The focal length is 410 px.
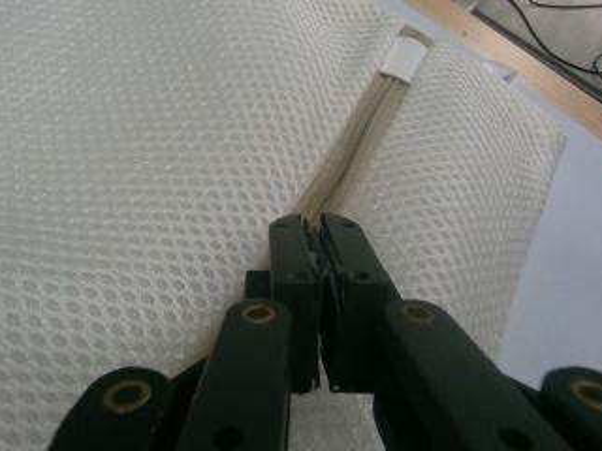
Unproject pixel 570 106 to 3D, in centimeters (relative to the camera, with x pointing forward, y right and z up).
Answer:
(23.2, 14.7, 6.5)

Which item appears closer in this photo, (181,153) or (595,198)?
(181,153)

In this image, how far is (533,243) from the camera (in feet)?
0.499

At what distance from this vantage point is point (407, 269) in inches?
4.60

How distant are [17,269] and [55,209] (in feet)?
0.060

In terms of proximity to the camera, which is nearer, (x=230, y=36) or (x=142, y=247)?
(x=142, y=247)

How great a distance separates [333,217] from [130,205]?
0.057 m

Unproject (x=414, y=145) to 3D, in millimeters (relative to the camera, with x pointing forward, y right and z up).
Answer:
(147, 40, 28)

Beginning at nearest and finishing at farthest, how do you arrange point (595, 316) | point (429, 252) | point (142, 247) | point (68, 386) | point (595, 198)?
1. point (68, 386)
2. point (142, 247)
3. point (429, 252)
4. point (595, 316)
5. point (595, 198)

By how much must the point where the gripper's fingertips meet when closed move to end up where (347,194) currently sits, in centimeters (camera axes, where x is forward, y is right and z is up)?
(1.6, 1.2, 1.6)

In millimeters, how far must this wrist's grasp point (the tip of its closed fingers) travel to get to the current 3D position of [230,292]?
29

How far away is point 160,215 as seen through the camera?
0.112 m

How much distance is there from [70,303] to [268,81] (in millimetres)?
94

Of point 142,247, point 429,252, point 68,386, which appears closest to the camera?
point 68,386

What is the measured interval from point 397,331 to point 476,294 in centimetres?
7.5

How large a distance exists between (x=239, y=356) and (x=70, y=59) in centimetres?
11.7

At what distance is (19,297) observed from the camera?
9.3cm

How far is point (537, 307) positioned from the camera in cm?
14.3

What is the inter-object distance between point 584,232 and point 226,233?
0.464 feet

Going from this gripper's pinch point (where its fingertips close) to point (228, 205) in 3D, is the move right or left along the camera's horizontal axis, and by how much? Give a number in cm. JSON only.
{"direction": "left", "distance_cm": 2.3}

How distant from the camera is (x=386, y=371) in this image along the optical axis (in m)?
0.070

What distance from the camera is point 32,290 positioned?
9.4cm

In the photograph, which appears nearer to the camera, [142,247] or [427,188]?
[142,247]

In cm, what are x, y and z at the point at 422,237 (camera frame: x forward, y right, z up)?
(13.0, 3.7, -0.4)

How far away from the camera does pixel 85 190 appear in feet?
0.360

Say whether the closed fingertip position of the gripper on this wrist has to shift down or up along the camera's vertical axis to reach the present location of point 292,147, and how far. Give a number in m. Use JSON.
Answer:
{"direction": "up", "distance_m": 0.032}

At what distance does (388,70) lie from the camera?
0.536 feet
